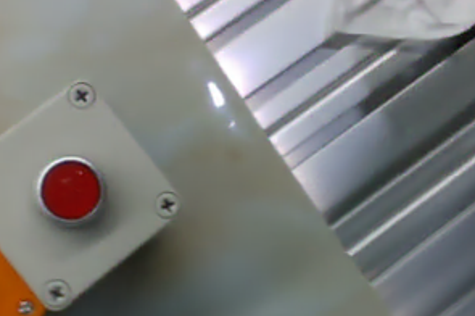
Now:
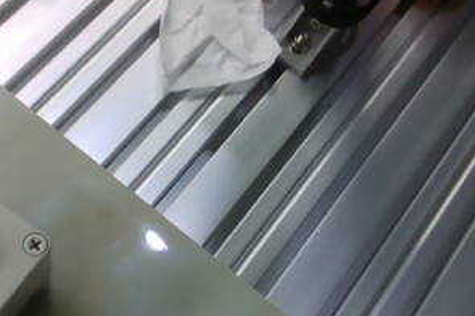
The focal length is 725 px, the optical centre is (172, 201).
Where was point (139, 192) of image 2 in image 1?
[274, 139]
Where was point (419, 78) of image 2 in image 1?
out of view
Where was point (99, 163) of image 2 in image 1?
[242, 96]
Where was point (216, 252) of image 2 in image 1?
[336, 223]
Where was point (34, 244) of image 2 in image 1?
[166, 204]
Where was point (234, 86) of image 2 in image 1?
[413, 42]
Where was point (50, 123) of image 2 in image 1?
[203, 35]
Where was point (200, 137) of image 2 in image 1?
[358, 93]
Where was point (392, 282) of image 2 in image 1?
out of view
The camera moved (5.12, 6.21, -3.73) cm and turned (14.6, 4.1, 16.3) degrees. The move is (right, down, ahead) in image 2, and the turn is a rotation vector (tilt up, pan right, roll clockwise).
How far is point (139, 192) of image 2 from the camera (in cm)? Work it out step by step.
Same point in image 1: (274, 139)
Lens distortion: small
Corrected for the turn = (274, 139) rotated by (-14.6, -4.1, -16.3) degrees = (227, 303)
Shift in y = 303 − 192 = 111 px
Pixels from centre = 303 − 201 = 102 px
Depth = (focal length × move down − pixels from centre × move ahead) / shift = (725 × 6.21 − 102 × (-3.73)) / 111 = (4502.25 − (-380.46)) / 111 = 4882.71 / 111 = 44.0 cm
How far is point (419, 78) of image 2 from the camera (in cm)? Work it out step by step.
Same point in image 1: out of view, so can't triangulate
Estimated depth ≈ 50.9 cm
